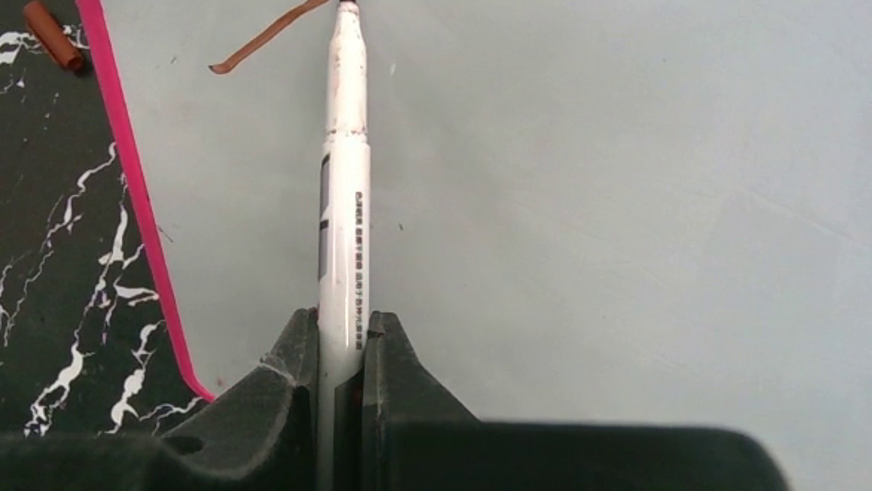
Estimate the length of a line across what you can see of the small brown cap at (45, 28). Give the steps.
Actual size ~ 4.5 cm
Endpoints: (26, 4), (79, 70)
Apparent size = sqrt((79 - 26)**2 + (70 - 4)**2) = 85 px
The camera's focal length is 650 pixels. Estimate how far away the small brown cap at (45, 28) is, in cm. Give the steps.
Distance from the camera = focal length * actual size / apparent size = 650 * 4.5 / 85 = 34.4 cm
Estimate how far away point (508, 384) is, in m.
0.232
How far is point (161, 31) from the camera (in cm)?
15.7
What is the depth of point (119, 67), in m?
0.166
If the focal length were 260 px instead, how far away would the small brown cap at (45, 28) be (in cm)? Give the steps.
Distance from the camera = focal length * actual size / apparent size = 260 * 4.5 / 85 = 13.8 cm
